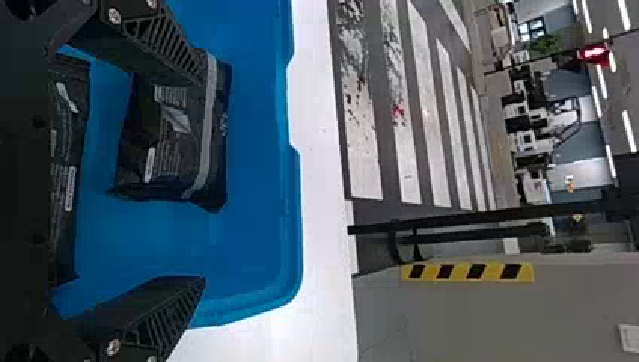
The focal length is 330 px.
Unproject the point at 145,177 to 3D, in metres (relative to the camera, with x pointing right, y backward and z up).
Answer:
(-0.115, -0.209, 0.002)

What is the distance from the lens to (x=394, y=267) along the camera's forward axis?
217.8cm

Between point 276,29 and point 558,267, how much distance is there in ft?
6.505

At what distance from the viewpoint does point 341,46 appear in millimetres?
2058

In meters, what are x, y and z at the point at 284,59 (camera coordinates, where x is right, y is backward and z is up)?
(-0.035, -0.283, 0.104)

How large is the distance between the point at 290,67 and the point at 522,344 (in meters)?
2.057

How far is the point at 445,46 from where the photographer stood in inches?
168.20

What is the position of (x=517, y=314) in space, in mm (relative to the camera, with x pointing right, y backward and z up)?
(1070, -1792, -745)

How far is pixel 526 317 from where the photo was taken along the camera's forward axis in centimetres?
176.5

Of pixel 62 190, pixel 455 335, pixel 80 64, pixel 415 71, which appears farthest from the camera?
pixel 415 71

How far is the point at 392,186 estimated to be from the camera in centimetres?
233.1

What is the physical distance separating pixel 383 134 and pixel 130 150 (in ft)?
7.318

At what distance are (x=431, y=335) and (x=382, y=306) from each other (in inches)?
16.42

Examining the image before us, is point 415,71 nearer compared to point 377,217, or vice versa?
point 377,217

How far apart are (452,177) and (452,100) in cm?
113.0

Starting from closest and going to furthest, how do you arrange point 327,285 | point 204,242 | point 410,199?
point 204,242 < point 327,285 < point 410,199

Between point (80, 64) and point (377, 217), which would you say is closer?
point (80, 64)

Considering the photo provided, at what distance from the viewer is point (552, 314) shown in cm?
169.8

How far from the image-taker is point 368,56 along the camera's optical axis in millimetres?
2363

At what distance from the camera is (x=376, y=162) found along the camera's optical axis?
7.181ft

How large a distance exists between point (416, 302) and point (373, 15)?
2.134 m

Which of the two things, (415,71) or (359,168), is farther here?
(415,71)

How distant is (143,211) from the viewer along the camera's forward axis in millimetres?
233
